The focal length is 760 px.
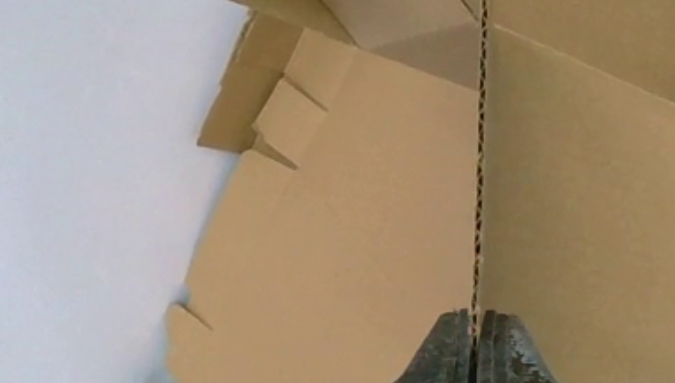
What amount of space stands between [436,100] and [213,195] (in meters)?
0.27

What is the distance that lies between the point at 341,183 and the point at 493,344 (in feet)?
1.73

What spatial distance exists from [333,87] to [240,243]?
16.9 centimetres

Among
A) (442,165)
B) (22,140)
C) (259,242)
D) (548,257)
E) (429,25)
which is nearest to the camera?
(548,257)

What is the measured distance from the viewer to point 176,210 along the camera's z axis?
2.417 feet

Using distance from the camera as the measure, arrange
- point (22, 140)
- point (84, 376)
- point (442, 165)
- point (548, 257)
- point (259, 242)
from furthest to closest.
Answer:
point (84, 376) → point (259, 242) → point (22, 140) → point (442, 165) → point (548, 257)

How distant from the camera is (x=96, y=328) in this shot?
75.3cm

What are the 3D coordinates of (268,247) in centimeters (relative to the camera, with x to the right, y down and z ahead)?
(-5.8, 5.0, 70.2)

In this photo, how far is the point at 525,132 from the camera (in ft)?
0.65

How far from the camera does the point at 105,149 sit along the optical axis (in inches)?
26.67

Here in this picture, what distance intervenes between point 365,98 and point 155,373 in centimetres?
37.1

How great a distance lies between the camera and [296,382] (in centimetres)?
64.0

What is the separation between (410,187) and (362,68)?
0.12m

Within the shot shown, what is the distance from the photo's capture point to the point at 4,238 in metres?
0.67

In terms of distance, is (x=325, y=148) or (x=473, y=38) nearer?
(x=473, y=38)

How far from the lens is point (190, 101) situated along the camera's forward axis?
69.4 centimetres

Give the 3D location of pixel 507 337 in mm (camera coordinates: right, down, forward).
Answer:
(27, 23, 119)

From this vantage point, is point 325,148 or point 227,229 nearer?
point 325,148

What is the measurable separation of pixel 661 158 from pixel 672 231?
2.4 centimetres

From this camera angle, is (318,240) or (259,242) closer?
(318,240)

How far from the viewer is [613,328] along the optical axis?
0.668 feet

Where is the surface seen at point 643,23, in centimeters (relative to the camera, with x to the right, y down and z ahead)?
(12.7, -7.1, 30.3)

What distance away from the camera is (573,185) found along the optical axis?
0.20 meters
